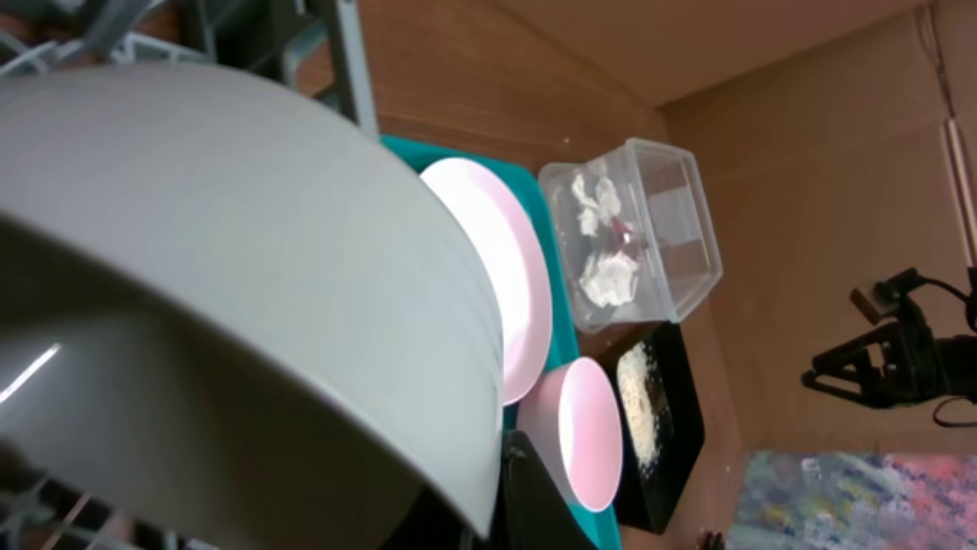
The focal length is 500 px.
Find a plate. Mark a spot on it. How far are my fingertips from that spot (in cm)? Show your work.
Where the fingertips would meet: at (485, 452), depth ≈ 9.5 cm
Plate: at (477, 196), depth ≈ 41.0 cm
Forward = object depth - fingertip depth = 41.0 - 9.5 = 31.5 cm
Right of the fingertips ≈ -1.0 cm
Down from the fingertips ≈ -10.0 cm
Total distance = √(forward² + right² + down²) = √(31.5² + (-1.0)² + (-10.0)²) = 33.1 cm
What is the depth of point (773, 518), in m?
1.094
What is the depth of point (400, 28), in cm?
39.1
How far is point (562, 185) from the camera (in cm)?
52.9
